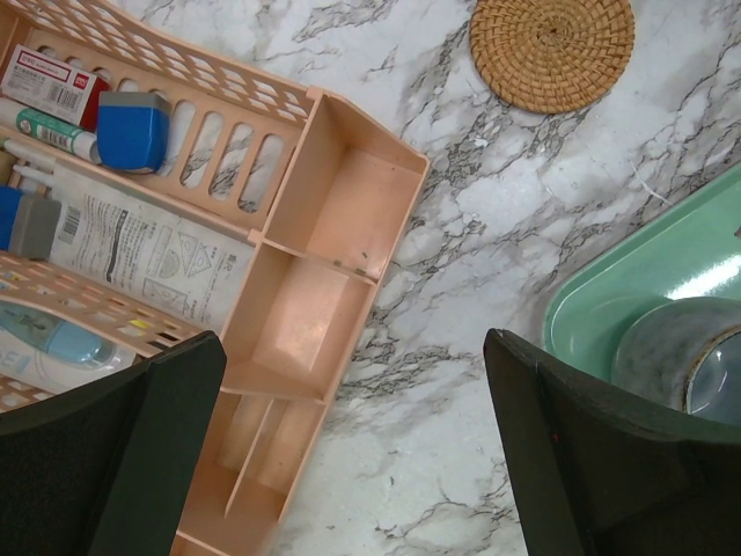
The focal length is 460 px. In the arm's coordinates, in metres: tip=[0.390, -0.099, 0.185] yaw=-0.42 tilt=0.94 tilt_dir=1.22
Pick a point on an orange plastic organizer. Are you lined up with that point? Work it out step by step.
Orange plastic organizer: at (325, 226)
Going straight down, the gripper lands at: (386, 325)
Gap right in the picture ≈ -0.041 m
Gap up in the picture ≈ 0.069 m
Picture right, in the arm's axes = (cos(yaw), sin(yaw)) = (cos(-0.42), sin(-0.42)) = (0.913, -0.408)
Picture up, in the arm's axes = (-sin(yaw), cos(yaw)) = (0.408, 0.913)
Move = gap right * picture right + gap up * picture up = -0.041 * (0.913, -0.408) + 0.069 * (0.408, 0.913) = (-0.009, 0.080) m
Target = tip + move = (0.390, -0.099) + (-0.009, 0.080) = (0.381, -0.019) m
Distance to move = sqrt((-0.009)^2 + 0.080^2) = 0.081 m
Lined up (within 0.02 m)? 0.081 >= 0.02, so no
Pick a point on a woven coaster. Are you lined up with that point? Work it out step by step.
Woven coaster: at (549, 55)
Going straight down, the gripper lands at: (386, 325)
Gap right in the picture ≈ 0.112 m
Gap up in the picture ≈ 0.180 m
Picture right, in the arm's axes = (cos(yaw), sin(yaw)) = (cos(-0.42), sin(-0.42)) = (0.913, -0.408)
Picture up, in the arm's axes = (-sin(yaw), cos(yaw)) = (0.408, 0.913)
Move = gap right * picture right + gap up * picture up = 0.112 * (0.913, -0.408) + 0.180 * (0.408, 0.913) = (0.176, 0.119) m
Target = tip + move = (0.390, -0.099) + (0.176, 0.119) = (0.566, 0.020) m
Distance to move = sqrt(0.176^2 + 0.119^2) = 0.212 m
Lined up (within 0.02 m)? 0.212 >= 0.02, so no
